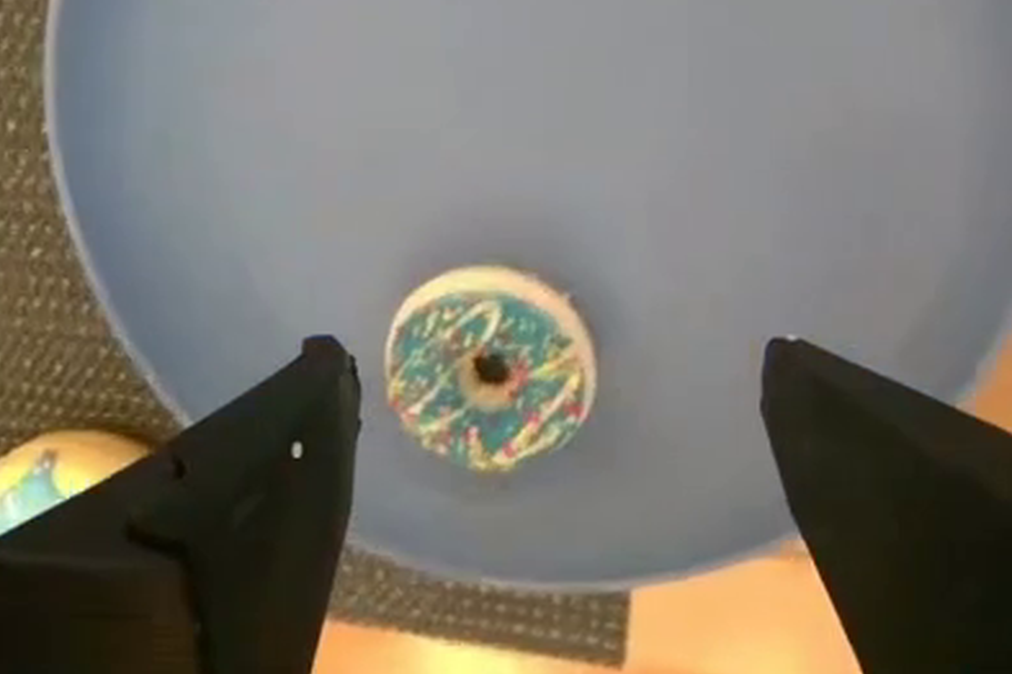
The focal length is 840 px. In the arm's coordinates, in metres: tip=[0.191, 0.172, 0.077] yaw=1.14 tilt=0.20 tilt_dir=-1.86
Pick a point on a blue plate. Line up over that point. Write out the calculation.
Blue plate: pixel (691, 42)
Spot straight below the gripper: (607, 180)
Gap right in the picture ≈ 0.015 m
Gap up in the picture ≈ 0.030 m
Picture right, in the arm's axes = (cos(yaw), sin(yaw)) = (cos(1.14), sin(1.14)) = (0.418, 0.909)
Picture up, in the arm's axes = (-sin(yaw), cos(yaw)) = (-0.909, 0.418)
Move = gap right × picture right + gap up × picture up = 0.015 × (0.418, 0.909) + 0.030 × (-0.909, 0.418) = (-0.021, 0.026) m
New position = tip + move = (0.191, 0.172) + (-0.021, 0.026) = (0.170, 0.198) m
Distance to move = √((-0.021)² + 0.026²) = 0.033 m
Lined up already (within 0.02 m)? 0.033 ≥ 0.02, so no
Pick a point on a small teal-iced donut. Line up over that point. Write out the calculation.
Small teal-iced donut: pixel (487, 371)
Spot straight below the gripper: (607, 180)
Gap right in the picture ≈ -0.025 m
Gap up in the picture ≈ -0.046 m
Picture right, in the arm's axes = (cos(yaw), sin(yaw)) = (cos(1.14), sin(1.14)) = (0.418, 0.909)
Picture up, in the arm's axes = (-sin(yaw), cos(yaw)) = (-0.909, 0.418)
Move = gap right × picture right + gap up × picture up = -0.025 × (0.418, 0.909) + (-0.046) × (-0.909, 0.418) = (0.031, -0.042) m
New position = tip + move = (0.191, 0.172) + (0.031, -0.042) = (0.222, 0.130) m
Distance to move = √(0.031² + (-0.042)²) = 0.052 m
Lined up already (within 0.02 m)? 0.052 ≥ 0.02, so no
